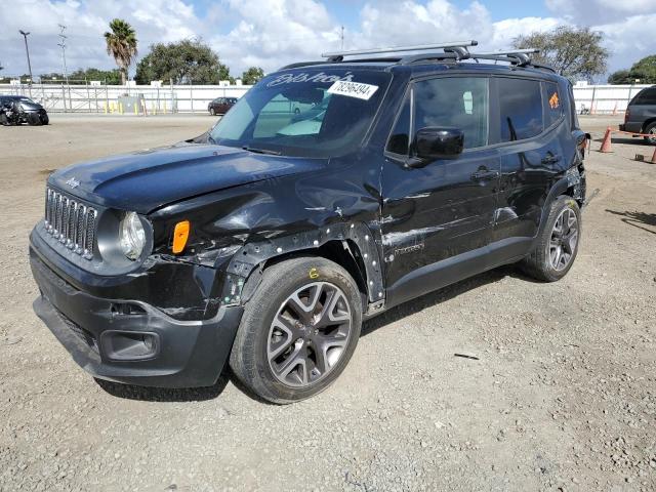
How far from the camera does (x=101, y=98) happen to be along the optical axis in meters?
51.6

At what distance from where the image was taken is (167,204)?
2.55 meters

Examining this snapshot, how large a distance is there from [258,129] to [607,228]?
5.38 metres

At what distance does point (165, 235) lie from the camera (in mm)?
2535

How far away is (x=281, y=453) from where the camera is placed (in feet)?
8.93

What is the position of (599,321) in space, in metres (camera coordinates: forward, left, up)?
(4.28, -2.15, -0.60)

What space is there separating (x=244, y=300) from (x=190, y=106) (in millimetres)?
53193

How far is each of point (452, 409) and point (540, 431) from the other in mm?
477

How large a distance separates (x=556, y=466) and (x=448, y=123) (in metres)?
2.28

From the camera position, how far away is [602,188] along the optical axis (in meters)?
10.1

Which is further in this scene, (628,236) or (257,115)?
(628,236)

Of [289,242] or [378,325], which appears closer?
[289,242]

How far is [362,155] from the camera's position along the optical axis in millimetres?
3242

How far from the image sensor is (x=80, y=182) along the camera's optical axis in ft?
9.82

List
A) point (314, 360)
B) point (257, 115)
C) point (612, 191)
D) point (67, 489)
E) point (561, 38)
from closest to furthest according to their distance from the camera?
point (67, 489) < point (314, 360) < point (257, 115) < point (612, 191) < point (561, 38)

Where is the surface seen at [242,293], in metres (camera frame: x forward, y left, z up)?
(2.73, 0.43, -0.24)

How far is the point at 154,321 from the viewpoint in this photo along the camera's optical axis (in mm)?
2570

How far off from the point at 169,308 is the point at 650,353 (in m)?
3.27

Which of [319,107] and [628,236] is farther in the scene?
[628,236]

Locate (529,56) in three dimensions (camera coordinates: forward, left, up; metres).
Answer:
(5.23, -1.95, 1.83)

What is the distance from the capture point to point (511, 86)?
14.4 ft

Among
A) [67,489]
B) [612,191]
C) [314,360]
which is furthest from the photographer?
[612,191]

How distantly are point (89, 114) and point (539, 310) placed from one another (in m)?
46.0
